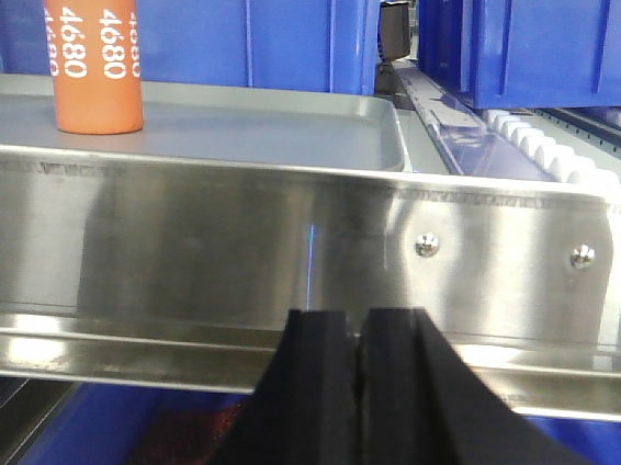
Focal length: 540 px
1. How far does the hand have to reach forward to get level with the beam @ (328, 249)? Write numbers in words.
nine centimetres
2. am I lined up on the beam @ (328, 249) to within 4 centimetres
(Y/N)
Y
